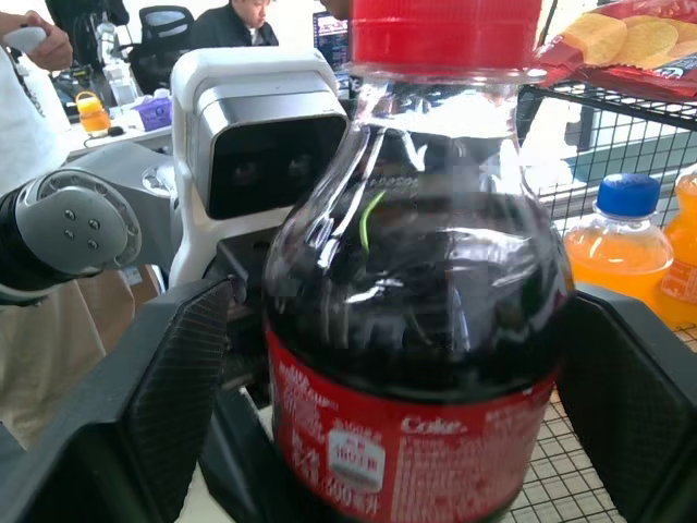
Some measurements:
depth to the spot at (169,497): 7 centimetres.
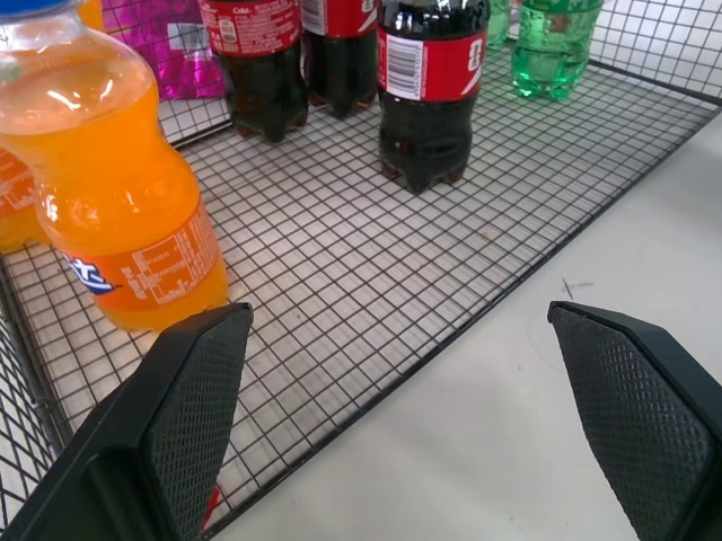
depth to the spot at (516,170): 31 centimetres.
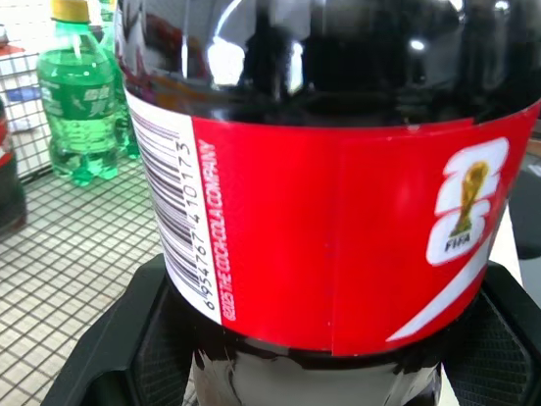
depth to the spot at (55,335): 25 centimetres.
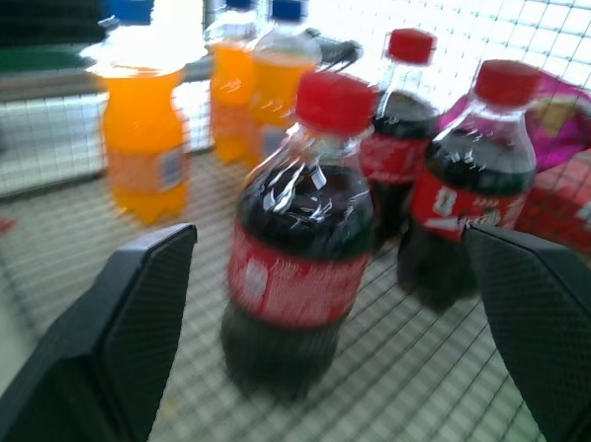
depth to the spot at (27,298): 24 centimetres.
